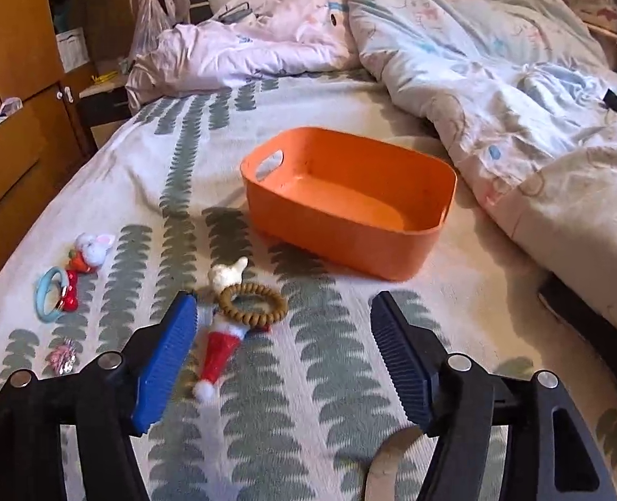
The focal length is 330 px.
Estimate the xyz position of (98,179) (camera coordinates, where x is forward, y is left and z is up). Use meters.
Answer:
(0.479, 0.364, 0.116)

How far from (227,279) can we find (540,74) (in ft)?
2.74

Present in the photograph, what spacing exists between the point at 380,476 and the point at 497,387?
0.14 metres

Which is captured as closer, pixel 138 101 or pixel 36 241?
pixel 36 241

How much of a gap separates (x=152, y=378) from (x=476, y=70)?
911 mm

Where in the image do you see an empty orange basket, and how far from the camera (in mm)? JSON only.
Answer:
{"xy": [398, 263], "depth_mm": 266}

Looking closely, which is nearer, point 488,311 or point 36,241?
point 488,311

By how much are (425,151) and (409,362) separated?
0.42 m

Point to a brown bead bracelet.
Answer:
(253,305)

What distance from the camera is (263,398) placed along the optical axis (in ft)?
0.68

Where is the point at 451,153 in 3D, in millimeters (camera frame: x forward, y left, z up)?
(408, -198, 127)

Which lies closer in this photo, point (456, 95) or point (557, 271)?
point (557, 271)

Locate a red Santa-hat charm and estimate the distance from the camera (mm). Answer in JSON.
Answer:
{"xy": [221, 356], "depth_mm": 224}

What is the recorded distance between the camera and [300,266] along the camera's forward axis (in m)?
0.30

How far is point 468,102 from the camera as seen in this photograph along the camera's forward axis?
40.3 centimetres

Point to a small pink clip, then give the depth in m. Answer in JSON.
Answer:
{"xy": [61, 357], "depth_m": 0.233}

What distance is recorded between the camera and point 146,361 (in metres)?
0.07

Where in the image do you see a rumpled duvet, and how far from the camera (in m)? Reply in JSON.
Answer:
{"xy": [499, 85], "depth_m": 0.405}

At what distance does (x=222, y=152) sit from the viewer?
1.693 ft

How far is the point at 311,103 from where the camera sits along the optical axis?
26.04 inches

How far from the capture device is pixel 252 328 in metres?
0.26

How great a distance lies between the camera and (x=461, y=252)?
0.31m
